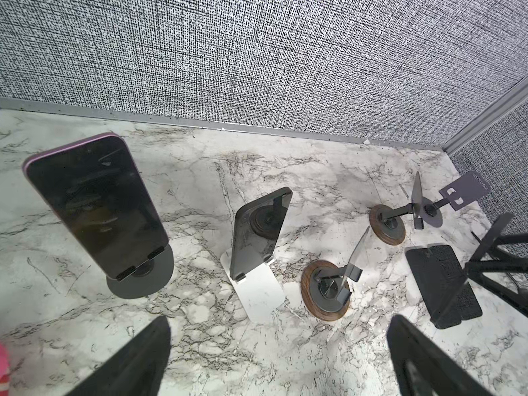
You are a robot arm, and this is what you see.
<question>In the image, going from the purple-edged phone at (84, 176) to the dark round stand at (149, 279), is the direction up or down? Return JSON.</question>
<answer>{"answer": "down"}</answer>
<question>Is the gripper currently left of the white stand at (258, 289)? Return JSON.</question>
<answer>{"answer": false}</answer>
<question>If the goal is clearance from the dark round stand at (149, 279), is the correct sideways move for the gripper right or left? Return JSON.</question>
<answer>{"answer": "right"}</answer>
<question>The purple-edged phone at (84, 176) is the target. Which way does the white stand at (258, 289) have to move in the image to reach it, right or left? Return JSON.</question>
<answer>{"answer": "left"}</answer>
